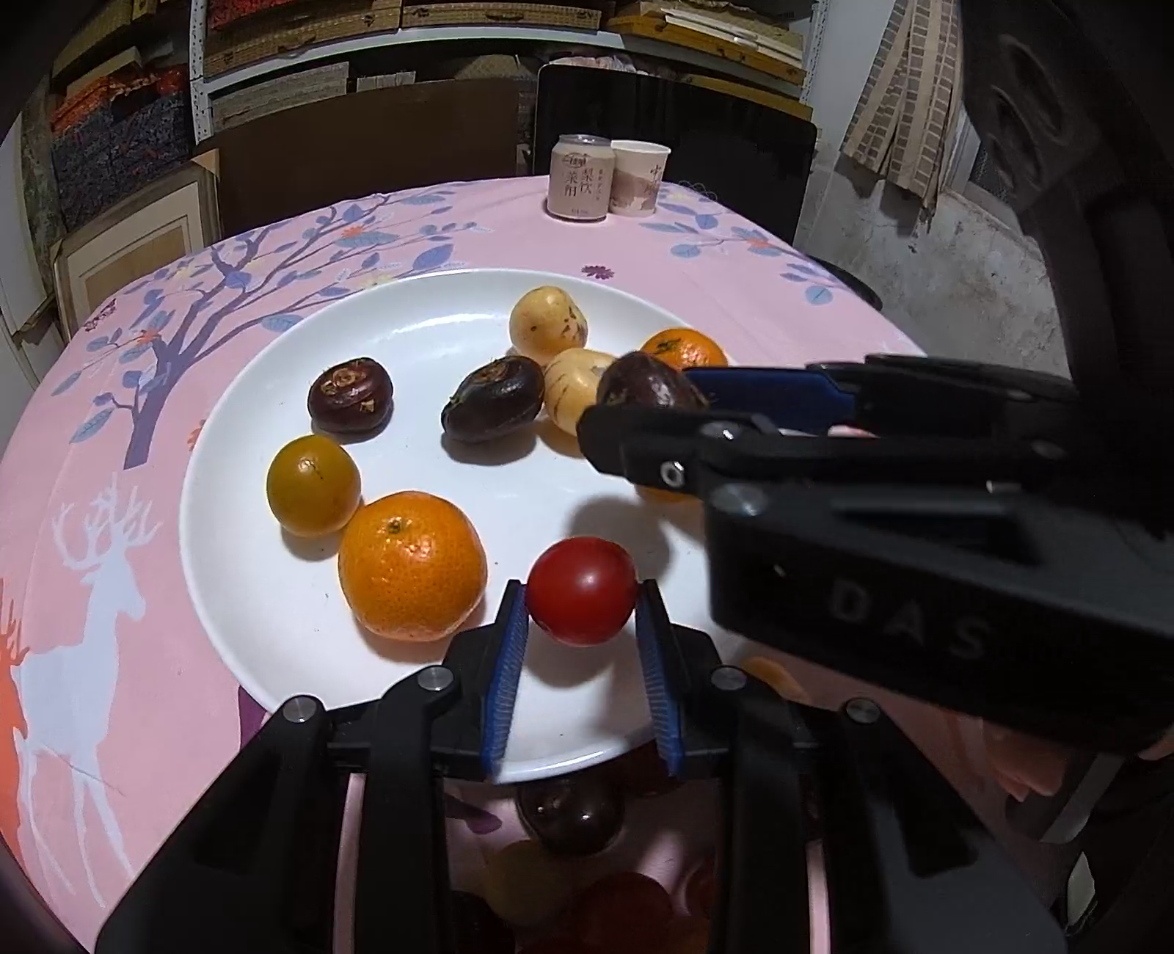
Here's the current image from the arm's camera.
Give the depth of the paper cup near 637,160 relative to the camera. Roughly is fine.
38 cm

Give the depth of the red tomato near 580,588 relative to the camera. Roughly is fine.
11 cm

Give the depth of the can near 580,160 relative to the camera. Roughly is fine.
36 cm

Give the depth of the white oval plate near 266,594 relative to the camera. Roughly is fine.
13 cm

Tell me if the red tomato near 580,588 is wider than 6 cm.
no

